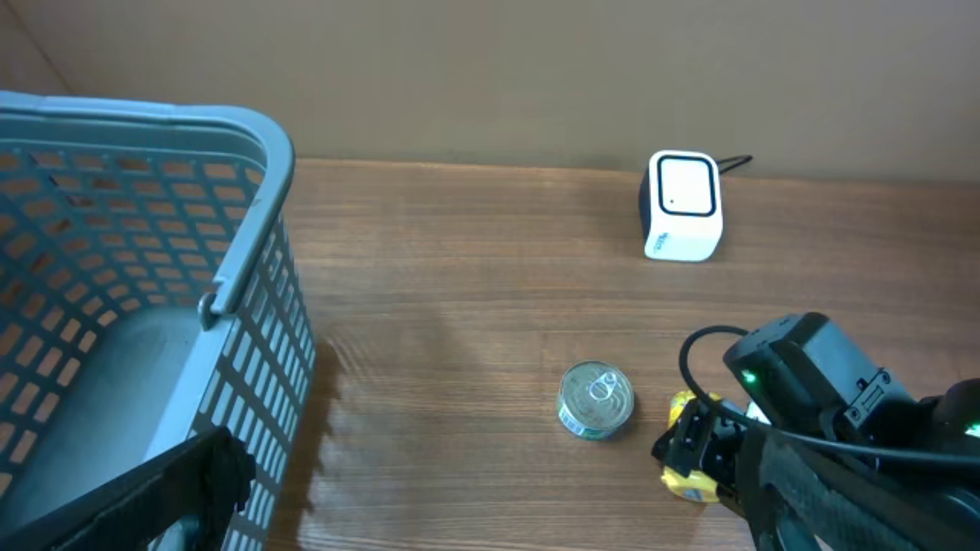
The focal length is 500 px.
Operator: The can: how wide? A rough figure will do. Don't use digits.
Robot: Eight centimetres
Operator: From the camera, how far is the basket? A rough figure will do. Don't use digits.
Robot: Fifty-two centimetres
